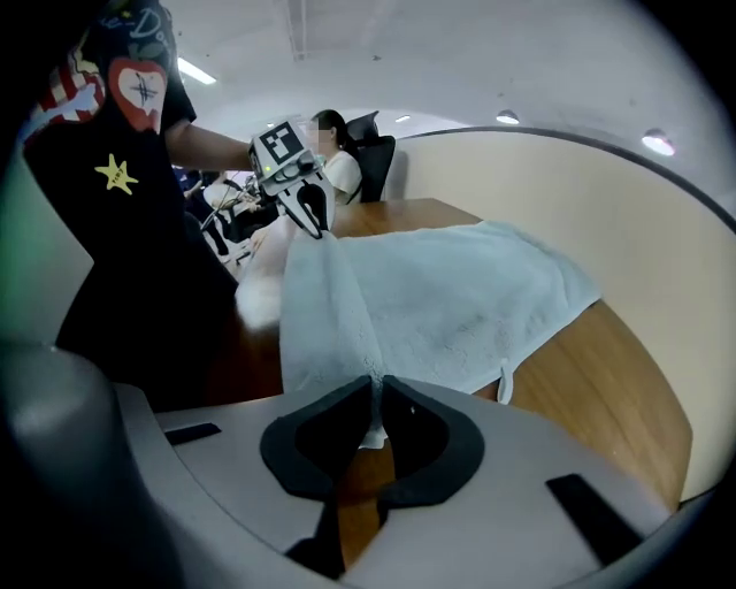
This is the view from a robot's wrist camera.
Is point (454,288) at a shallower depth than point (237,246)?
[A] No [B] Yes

[B] Yes

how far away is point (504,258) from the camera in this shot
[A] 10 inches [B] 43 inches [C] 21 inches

[A] 10 inches

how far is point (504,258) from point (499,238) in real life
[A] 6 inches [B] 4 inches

[B] 4 inches

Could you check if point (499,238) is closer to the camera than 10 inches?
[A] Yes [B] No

[B] No

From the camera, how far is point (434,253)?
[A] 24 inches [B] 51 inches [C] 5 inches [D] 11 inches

[D] 11 inches

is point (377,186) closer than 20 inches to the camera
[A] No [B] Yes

[A] No

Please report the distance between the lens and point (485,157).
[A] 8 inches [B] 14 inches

[B] 14 inches

